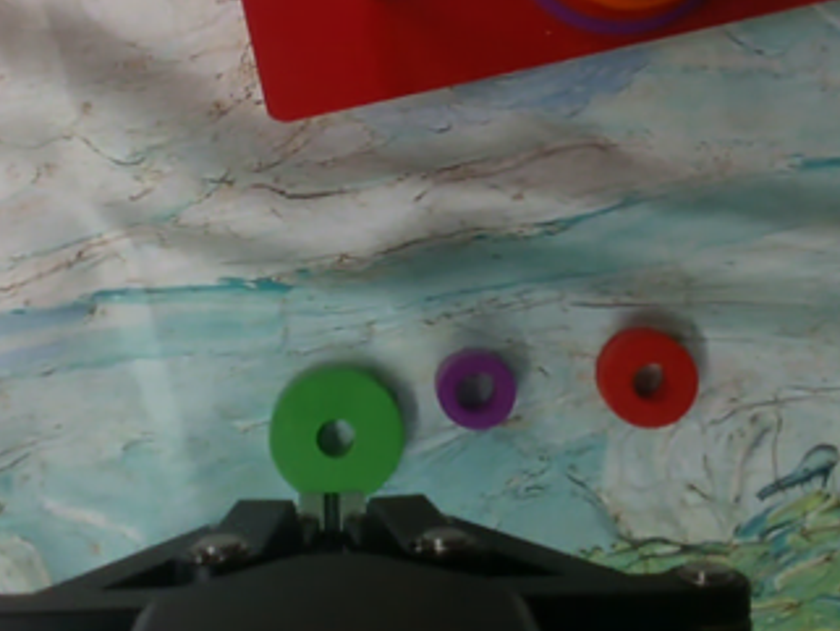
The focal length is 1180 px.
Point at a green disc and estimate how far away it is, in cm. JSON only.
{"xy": [336, 459], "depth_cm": 29.6}
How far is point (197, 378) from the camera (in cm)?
29.6
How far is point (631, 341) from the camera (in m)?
0.297
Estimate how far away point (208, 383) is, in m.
0.296
